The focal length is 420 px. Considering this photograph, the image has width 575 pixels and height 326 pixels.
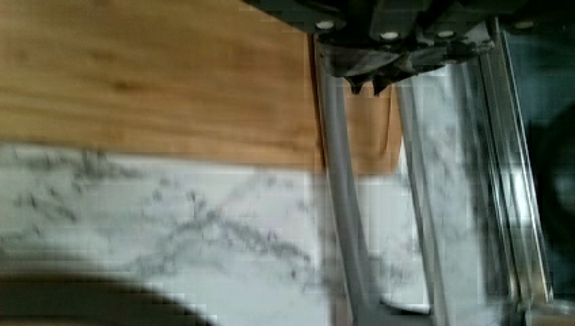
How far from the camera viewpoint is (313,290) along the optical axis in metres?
0.295

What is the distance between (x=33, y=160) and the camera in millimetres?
220

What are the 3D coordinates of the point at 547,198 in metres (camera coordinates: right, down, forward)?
(0.225, 0.036, 0.373)

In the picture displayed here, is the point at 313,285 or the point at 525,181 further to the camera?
the point at 525,181

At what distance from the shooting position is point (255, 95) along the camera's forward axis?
0.908ft

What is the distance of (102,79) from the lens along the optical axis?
231mm

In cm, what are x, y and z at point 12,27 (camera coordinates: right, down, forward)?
(-14.4, -6.7, 21.3)

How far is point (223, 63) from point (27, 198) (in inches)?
5.27

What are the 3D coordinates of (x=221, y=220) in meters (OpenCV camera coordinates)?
(-0.046, 0.040, 0.268)

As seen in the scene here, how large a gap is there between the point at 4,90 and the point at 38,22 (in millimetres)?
41

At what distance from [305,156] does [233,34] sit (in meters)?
0.094

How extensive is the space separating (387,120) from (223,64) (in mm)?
139

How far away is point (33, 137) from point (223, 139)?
10.1 cm

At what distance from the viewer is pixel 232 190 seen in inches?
10.85

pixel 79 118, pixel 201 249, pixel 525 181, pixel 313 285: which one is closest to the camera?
pixel 79 118

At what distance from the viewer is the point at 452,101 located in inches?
16.17

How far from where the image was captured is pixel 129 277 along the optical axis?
236 millimetres

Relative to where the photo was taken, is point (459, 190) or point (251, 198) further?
point (459, 190)

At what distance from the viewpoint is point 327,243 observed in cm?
30.7

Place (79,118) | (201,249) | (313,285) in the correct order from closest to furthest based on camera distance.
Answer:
(79,118) → (201,249) → (313,285)

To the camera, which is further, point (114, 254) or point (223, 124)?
point (223, 124)

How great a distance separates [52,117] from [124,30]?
64 millimetres

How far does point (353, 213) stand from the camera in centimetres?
27.8
